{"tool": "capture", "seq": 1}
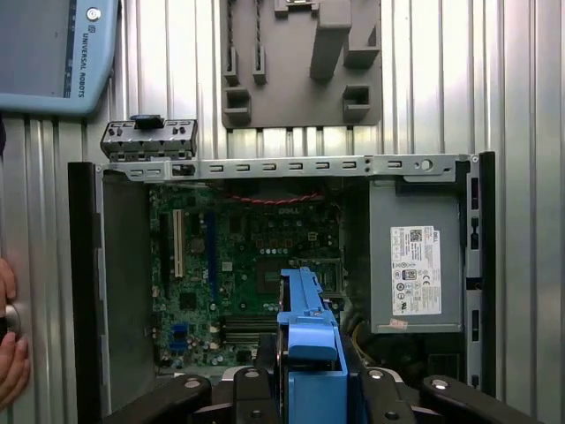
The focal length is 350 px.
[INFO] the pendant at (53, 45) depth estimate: 434 millimetres.
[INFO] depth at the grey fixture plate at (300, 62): 449 millimetres.
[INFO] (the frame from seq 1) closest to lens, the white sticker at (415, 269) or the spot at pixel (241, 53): The white sticker at (415, 269).
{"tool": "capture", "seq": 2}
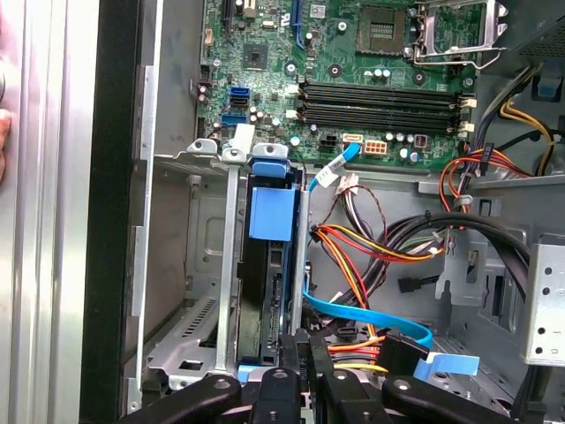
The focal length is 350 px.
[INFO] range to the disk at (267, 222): 178 millimetres.
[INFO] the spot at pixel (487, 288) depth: 325 millimetres.
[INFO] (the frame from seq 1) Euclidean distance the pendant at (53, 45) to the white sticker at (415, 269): 498 millimetres.
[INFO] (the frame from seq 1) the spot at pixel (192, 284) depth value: 450 millimetres.
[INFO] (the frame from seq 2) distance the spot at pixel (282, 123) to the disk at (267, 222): 162 millimetres.
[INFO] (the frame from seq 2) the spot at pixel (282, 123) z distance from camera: 315 millimetres.
